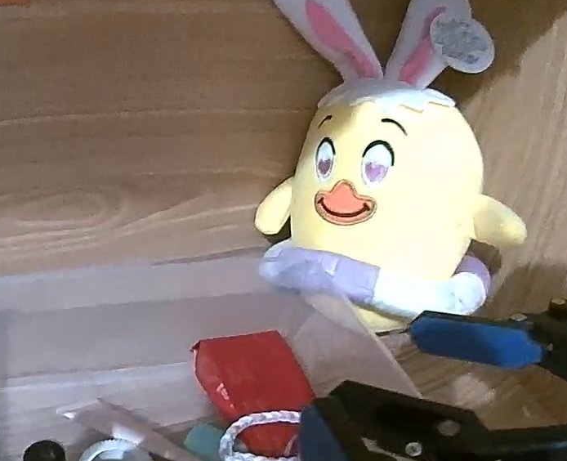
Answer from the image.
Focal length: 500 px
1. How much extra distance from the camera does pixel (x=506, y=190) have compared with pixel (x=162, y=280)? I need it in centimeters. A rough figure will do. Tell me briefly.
Something like 9 centimetres.
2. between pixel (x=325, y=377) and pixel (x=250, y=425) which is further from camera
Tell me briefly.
Probably pixel (x=325, y=377).
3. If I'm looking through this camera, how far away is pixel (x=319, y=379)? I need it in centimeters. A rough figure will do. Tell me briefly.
The camera is 30 centimetres from pixel (x=319, y=379).
